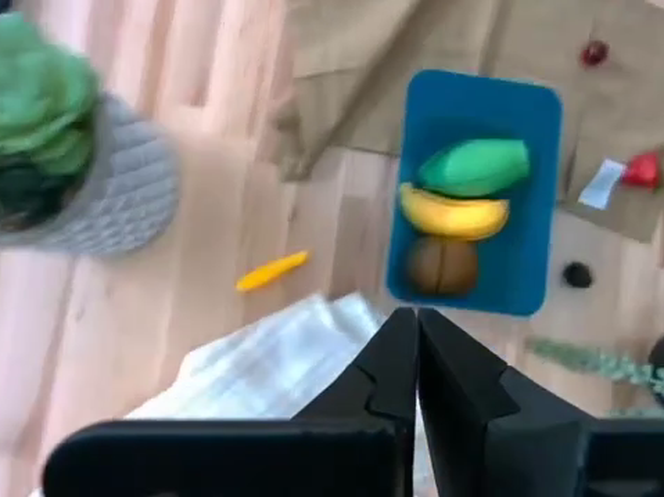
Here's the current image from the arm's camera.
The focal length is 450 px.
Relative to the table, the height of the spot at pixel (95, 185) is 12 cm.
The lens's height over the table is 40 cm.
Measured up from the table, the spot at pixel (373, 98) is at 0 cm.
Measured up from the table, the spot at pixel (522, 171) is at 5 cm.
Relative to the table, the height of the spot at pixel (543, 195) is 6 cm.
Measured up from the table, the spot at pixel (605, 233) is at 0 cm.
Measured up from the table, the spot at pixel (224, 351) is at 2 cm.
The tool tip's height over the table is 29 cm.
